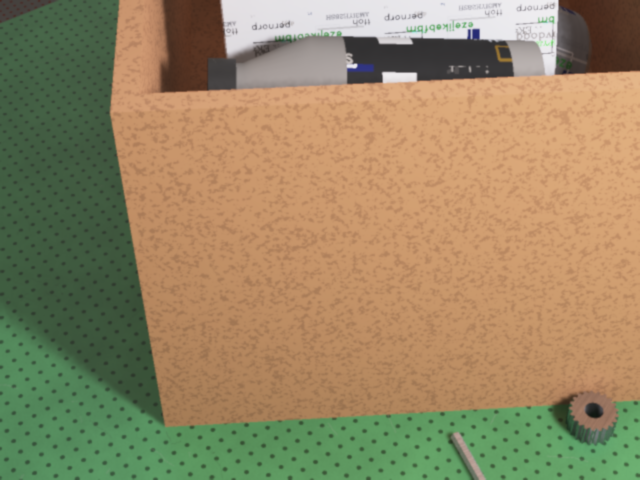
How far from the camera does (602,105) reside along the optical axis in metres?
0.490

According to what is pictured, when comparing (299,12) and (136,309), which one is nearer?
(299,12)

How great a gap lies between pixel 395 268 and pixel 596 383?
0.490ft

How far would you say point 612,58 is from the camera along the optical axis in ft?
2.566

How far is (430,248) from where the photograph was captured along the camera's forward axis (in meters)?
0.547

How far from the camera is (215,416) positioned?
2.077 ft

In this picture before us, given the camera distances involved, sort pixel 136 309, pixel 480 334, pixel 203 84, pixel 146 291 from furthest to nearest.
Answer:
1. pixel 203 84
2. pixel 136 309
3. pixel 480 334
4. pixel 146 291

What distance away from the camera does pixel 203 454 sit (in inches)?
24.62

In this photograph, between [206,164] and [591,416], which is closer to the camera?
[206,164]

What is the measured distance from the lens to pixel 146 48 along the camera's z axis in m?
0.526

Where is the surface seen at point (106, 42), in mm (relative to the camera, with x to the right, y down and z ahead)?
(-154, -142, 862)

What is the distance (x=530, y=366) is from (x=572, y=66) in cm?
18.8

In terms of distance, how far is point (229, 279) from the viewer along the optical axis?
1.817 ft

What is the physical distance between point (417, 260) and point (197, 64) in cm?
34.2

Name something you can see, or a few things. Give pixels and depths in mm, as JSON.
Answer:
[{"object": "gear", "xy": [592, 418], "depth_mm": 623}]

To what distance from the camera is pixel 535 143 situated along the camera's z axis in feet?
1.651

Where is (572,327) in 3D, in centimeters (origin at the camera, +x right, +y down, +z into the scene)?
(12.6, 4.4, 59.7)

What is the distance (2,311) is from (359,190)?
27.3 cm
